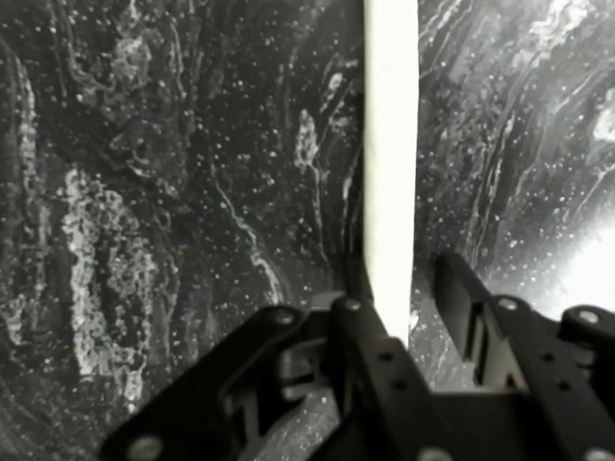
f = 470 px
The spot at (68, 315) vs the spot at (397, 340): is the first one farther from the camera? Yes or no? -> Yes
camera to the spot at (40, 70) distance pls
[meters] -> 0.171 meters
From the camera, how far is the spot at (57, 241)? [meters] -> 0.187 meters
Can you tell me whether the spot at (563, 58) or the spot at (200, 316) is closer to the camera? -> The spot at (563, 58)
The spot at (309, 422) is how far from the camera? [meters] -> 0.197 meters
